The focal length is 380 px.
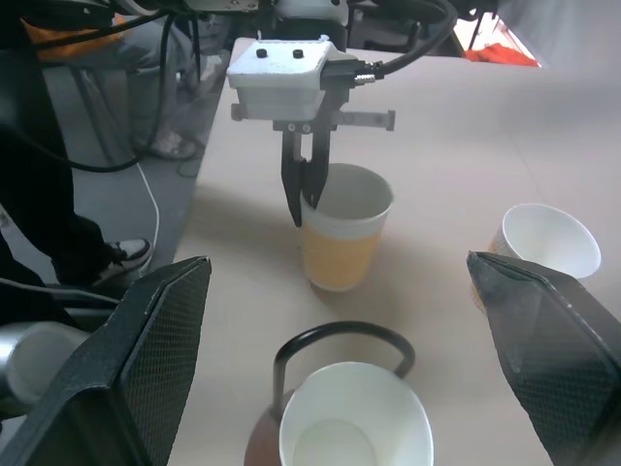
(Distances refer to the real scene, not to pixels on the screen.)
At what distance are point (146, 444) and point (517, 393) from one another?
0.073 m

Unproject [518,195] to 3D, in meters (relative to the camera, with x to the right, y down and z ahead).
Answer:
(0.258, -0.045, 0.461)

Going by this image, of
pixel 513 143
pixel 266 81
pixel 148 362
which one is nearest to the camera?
pixel 148 362

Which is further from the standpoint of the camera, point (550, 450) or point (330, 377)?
point (330, 377)

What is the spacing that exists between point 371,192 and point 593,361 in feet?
0.832

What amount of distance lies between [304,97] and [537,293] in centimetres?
14.5

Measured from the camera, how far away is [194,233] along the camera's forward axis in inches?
14.74

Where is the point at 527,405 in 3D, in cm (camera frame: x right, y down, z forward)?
(4.5, 3.5, 7.6)

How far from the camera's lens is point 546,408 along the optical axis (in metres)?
0.071

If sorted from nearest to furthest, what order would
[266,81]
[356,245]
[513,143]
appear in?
[266,81] < [356,245] < [513,143]

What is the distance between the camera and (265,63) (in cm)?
18.4

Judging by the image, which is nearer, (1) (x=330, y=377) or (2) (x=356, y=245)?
(1) (x=330, y=377)

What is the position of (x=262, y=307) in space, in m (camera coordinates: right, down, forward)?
(-0.037, 0.063, 0.324)

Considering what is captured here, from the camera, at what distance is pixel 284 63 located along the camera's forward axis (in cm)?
18.3

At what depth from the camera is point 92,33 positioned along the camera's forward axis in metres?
0.311

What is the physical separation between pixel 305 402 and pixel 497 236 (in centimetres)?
20.5

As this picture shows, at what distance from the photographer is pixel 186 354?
0.080m

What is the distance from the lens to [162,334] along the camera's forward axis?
0.228 ft

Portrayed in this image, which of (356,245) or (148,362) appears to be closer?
(148,362)

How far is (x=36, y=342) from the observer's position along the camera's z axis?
357 millimetres

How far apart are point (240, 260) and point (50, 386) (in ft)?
0.980

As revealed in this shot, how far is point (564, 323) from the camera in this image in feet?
0.217
